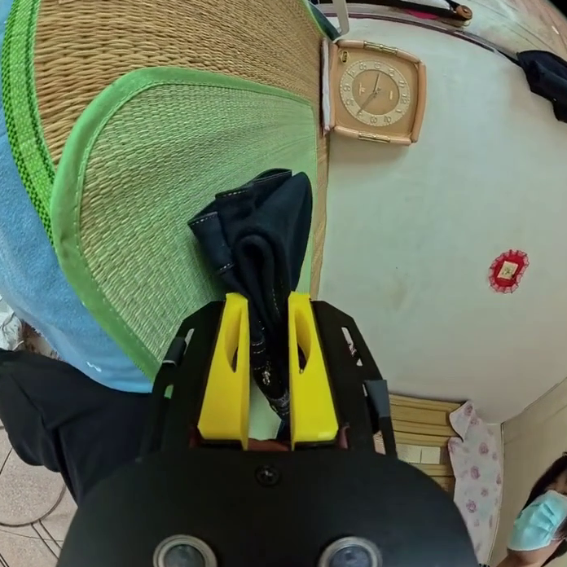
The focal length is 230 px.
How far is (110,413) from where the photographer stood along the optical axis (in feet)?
0.612

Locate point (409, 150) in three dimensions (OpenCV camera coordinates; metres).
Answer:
(0.615, -0.654, 0.926)

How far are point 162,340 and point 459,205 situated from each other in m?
1.377

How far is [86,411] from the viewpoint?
17.2 cm

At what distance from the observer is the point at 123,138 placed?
125 mm

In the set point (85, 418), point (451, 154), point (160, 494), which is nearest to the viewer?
point (160, 494)

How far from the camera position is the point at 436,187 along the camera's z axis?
0.975 meters

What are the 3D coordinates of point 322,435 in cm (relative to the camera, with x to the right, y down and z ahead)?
(1.2, 4.5, 5.9)

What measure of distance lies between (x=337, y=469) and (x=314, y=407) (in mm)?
23

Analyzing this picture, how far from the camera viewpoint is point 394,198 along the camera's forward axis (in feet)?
3.595

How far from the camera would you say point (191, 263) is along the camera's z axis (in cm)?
23.8

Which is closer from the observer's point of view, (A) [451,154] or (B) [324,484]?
(B) [324,484]

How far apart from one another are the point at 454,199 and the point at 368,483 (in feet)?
4.451

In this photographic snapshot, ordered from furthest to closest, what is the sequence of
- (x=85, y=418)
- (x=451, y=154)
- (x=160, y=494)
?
(x=451, y=154), (x=85, y=418), (x=160, y=494)

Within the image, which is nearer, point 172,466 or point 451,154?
point 172,466

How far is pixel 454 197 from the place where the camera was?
0.958 m

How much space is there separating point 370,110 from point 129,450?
4.248 ft

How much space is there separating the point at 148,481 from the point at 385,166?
4.245ft

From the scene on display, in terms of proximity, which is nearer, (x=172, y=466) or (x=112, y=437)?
(x=172, y=466)

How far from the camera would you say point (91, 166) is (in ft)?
0.344

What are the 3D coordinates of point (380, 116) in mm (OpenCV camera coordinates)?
(447, -764, 841)

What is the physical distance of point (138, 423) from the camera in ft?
0.648
